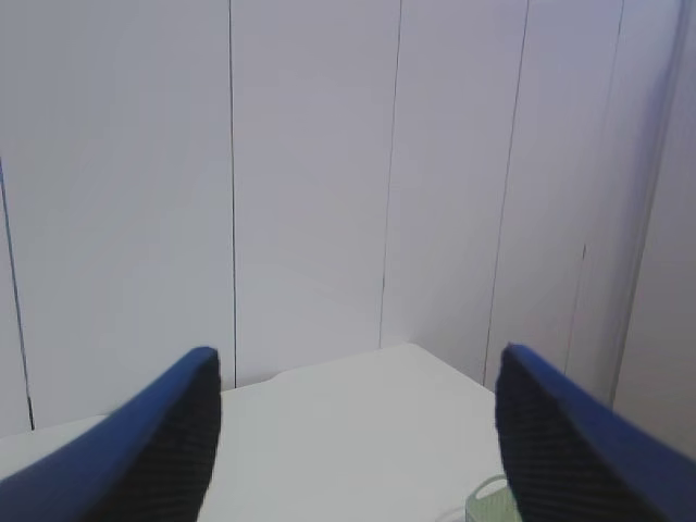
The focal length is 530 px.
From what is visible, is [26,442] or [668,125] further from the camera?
[668,125]

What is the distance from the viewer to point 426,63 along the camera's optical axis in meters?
1.291

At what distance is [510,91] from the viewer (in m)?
1.449

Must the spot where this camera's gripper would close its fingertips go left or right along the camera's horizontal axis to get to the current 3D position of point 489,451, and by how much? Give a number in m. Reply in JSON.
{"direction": "right", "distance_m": 0.279}

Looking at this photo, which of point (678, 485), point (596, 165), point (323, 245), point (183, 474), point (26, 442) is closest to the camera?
point (678, 485)

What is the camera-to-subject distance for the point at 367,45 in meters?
1.199

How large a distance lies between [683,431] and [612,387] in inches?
11.18

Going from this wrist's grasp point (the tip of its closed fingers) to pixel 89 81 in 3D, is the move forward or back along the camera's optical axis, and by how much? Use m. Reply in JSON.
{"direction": "forward", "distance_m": 0.835}

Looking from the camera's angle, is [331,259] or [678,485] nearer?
[678,485]

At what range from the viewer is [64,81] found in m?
0.937

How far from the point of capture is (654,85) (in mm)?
1735

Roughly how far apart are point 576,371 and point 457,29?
1.338 m

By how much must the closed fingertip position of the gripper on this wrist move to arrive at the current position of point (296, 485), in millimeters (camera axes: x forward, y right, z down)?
(819, -94, 391)

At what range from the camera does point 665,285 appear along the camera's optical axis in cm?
185.9

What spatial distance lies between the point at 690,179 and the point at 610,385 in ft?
2.840

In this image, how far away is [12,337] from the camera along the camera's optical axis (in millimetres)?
1011

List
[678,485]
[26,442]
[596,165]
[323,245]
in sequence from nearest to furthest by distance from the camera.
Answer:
[678,485]
[26,442]
[323,245]
[596,165]

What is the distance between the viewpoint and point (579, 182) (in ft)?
5.557

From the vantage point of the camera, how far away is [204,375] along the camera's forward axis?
10.7 centimetres

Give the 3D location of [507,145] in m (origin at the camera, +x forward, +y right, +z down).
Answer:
(1.497, 0.443, -0.274)

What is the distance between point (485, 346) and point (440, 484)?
783 mm

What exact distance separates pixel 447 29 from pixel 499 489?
3.297 ft

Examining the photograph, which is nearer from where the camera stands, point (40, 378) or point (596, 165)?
point (40, 378)

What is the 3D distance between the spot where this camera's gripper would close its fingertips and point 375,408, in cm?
112.4

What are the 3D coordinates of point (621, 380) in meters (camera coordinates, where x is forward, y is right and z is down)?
(2.062, 1.043, 0.523)

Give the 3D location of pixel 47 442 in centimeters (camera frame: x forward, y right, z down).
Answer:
(103.7, -57.9, 38.2)

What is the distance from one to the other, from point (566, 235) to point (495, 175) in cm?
40.4
